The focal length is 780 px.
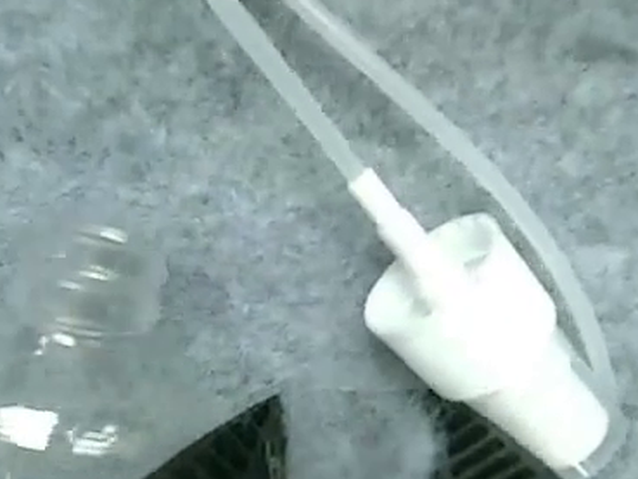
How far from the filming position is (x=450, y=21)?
11.7 cm

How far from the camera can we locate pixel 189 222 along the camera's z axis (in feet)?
0.412

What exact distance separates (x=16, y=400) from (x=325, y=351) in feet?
0.179

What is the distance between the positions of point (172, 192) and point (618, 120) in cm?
7.0

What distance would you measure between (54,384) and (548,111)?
0.304ft

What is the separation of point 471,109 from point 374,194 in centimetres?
1.9

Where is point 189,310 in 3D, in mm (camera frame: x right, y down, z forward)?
(-22, 12, 130)

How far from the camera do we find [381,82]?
0.119 meters

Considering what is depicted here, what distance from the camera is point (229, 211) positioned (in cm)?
12.5

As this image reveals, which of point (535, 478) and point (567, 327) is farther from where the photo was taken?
point (567, 327)

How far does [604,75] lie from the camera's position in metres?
0.119

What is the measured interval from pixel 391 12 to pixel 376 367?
0.186ft

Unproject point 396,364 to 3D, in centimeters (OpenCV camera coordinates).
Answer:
(1.3, 2.1, 13.2)

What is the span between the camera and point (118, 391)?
13.4 cm

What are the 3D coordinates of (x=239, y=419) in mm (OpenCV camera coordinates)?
(-13, 29, 124)

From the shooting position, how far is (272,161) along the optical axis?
12.3cm

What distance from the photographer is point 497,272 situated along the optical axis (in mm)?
105

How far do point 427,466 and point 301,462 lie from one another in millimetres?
23

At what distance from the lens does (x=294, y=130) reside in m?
0.122

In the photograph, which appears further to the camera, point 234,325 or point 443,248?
point 234,325
